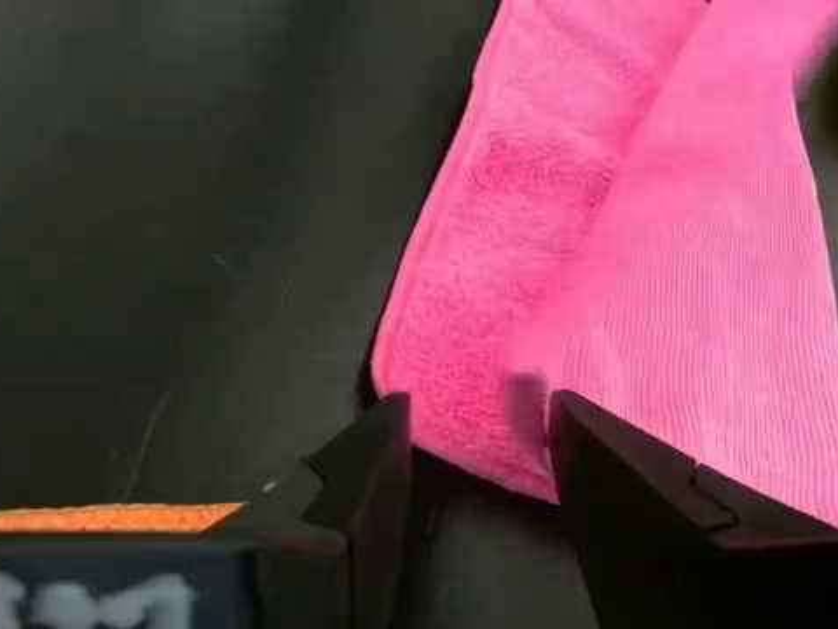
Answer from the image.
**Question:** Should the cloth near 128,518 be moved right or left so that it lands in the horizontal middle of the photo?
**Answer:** right

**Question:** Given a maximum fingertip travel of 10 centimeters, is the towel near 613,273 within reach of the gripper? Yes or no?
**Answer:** Yes.

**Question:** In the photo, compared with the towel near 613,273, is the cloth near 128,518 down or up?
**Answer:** down

